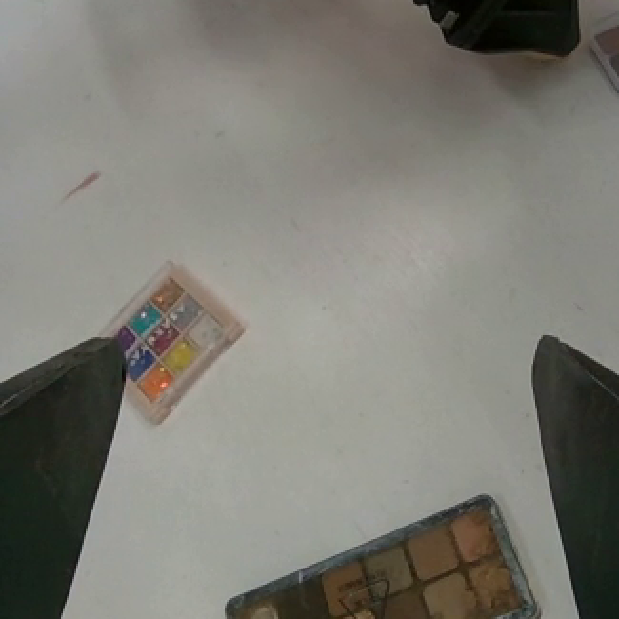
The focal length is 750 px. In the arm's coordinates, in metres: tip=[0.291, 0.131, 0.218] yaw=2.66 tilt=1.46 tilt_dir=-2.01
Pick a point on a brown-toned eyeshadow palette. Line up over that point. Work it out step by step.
Brown-toned eyeshadow palette: at (437, 587)
Going straight down, the gripper lands at: (494, 558)
Error right in the picture ≈ -0.025 m
Error up in the picture ≈ -0.010 m
Picture right, in the arm's axes = (cos(yaw), sin(yaw)) = (cos(2.66), sin(2.66)) = (-0.886, 0.463)
Picture up, in the arm's axes = (-sin(yaw), cos(yaw)) = (-0.463, -0.886)
Move = error right × picture right + error up × picture up = -0.025 × (-0.886, 0.463) + (-0.010) × (-0.463, -0.886) = (0.027, -0.003) m
New position = tip + move = (0.291, 0.131) + (0.027, -0.003) = (0.318, 0.128) m
Length of the move = √(0.027² + (-0.003)²) = 0.027 m
Lined up to begin with (within 0.02 m)? 0.027 ≥ 0.02, so no
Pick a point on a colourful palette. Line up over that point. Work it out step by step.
Colourful palette: at (174, 330)
Going straight down, the gripper lands at: (494, 558)
Error right in the picture ≈ -0.171 m
Error up in the picture ≈ 0.134 m
Picture right, in the arm's axes = (cos(yaw), sin(yaw)) = (cos(2.66), sin(2.66)) = (-0.886, 0.463)
Picture up, in the arm's axes = (-sin(yaw), cos(yaw)) = (-0.463, -0.886)
Move = error right × picture right + error up × picture up = -0.171 × (-0.886, 0.463) + 0.134 × (-0.463, -0.886) = (0.089, -0.198) m
New position = tip + move = (0.291, 0.131) + (0.089, -0.198) = (0.380, -0.067) m
Length of the move = √(0.089² + (-0.198)²) = 0.217 m
Lined up to begin with (within 0.02 m)? 0.217 ≥ 0.02, so no
